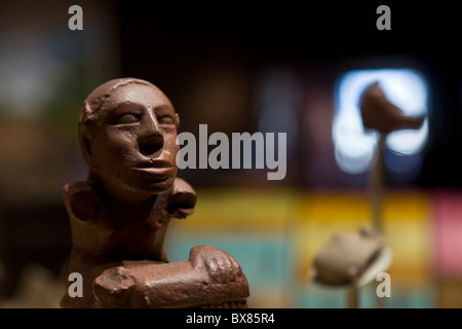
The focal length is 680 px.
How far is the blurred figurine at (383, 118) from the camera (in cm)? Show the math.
Edges: (403, 111), (347, 305)
Actual span ≈ 15.3 cm
Span in pixels = √((403 - 347)² + (305 - 111)²) = 202 px
Distance from the camera = focal length · actual span / span in pixels = 680 · 15.3 / 202 = 51.5 cm
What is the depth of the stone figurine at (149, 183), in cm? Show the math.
Edges: (145, 80), (145, 308)
Actual span ≈ 12.1 cm
Span in pixels = 308 - 80 = 228 px
Distance from the camera = focal length · actual span / span in pixels = 680 · 12.1 / 228 = 36.1 cm
